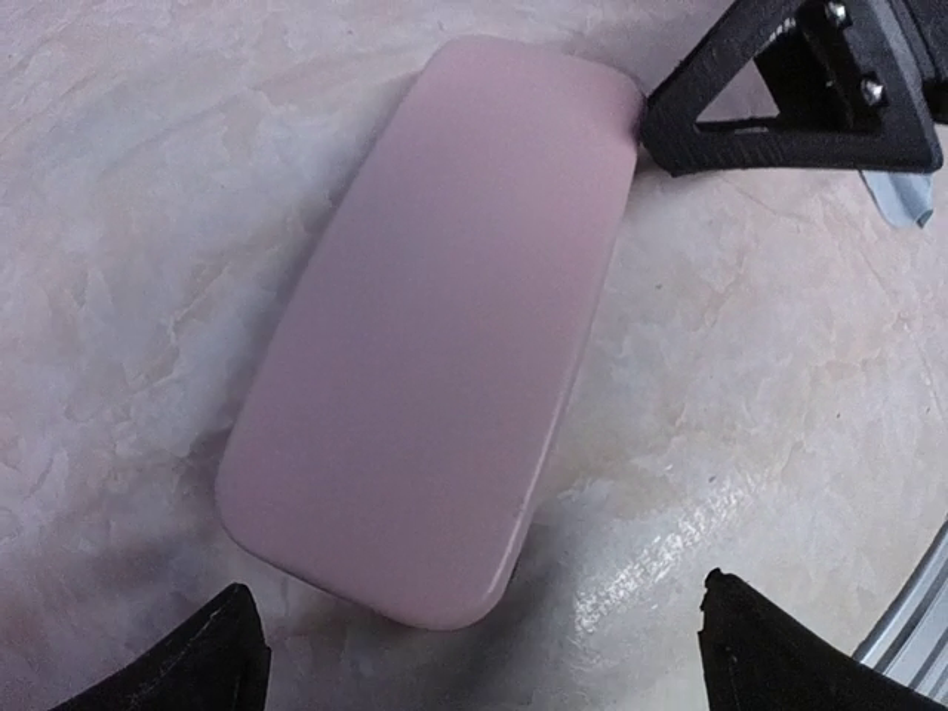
The pink case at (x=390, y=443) is the target. How far do I shift sideways and vertically to align? Tell me briefly.
Answer: 1.9 centimetres left and 2.4 centimetres up, roughly.
How far to go forward till I'm level with the pink case? Tell me briefly.
Answer: Around 2.6 centimetres forward.
Does the end effector need a leftward or rightward shift to align with the light-blue cloth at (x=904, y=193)? Tell me briefly.
Answer: That's right.
How far does the camera sit from the light-blue cloth? Tell me briefly.
Answer: Maybe 20.7 centimetres.
